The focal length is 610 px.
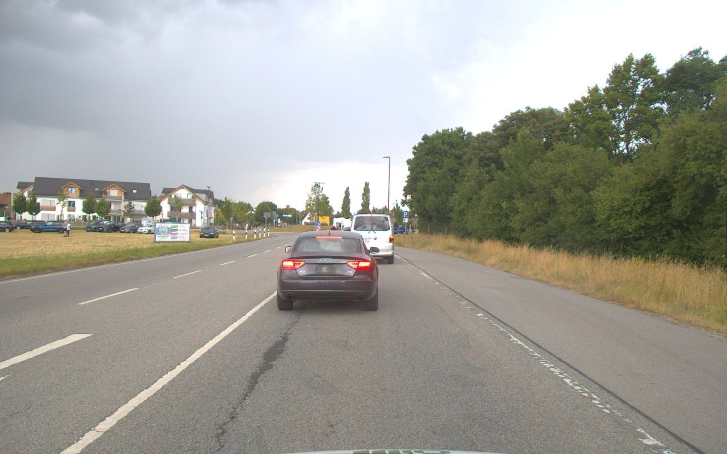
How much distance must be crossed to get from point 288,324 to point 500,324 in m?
3.33

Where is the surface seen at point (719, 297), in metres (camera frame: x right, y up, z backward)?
(7.69, -1.55, -13.42)

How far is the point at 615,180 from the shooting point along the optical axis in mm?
26052

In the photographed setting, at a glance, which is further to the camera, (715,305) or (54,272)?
(54,272)

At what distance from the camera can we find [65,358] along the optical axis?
23.0 ft

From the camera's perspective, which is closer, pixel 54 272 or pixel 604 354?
pixel 604 354

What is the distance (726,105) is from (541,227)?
1704 cm

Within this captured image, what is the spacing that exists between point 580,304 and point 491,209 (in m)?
27.0

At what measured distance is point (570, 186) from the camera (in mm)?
30720

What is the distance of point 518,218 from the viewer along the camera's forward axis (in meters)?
36.0

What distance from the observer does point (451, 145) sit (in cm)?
7964

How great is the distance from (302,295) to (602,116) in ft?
115

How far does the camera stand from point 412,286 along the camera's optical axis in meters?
15.5

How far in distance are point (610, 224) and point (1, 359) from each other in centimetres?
2430

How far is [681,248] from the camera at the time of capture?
24.1 meters

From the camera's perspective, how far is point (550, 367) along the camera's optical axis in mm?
6699

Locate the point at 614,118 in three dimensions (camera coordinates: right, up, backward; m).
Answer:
(17.49, 7.10, -43.63)

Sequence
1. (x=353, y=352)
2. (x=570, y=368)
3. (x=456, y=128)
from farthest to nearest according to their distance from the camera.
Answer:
1. (x=456, y=128)
2. (x=353, y=352)
3. (x=570, y=368)

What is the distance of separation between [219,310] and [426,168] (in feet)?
223

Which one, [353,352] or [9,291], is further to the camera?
[9,291]

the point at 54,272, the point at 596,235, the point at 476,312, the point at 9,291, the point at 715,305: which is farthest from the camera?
the point at 596,235

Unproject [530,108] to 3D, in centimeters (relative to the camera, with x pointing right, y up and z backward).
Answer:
(1650, 1130, -6277)

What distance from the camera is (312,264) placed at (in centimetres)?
1021
